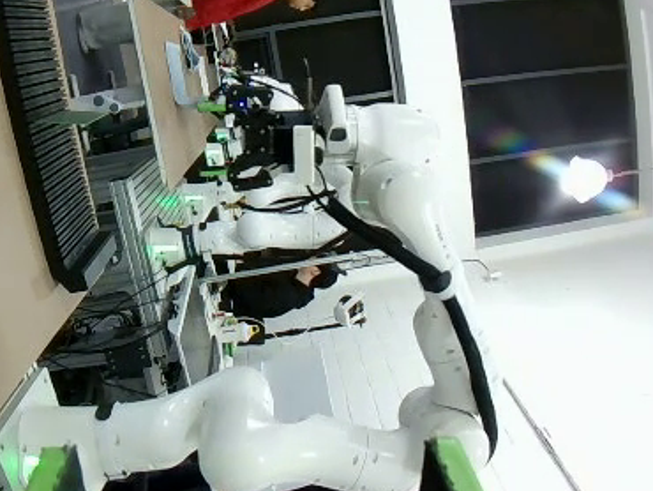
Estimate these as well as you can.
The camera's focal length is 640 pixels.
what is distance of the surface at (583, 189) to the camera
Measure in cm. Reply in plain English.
In this image, the depth of the surface at (583, 189) is roughly 498.2 cm.
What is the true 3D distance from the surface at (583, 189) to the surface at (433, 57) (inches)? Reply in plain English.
distance from the surface at (583, 189) to the surface at (433, 57) is roughly 70.8 in
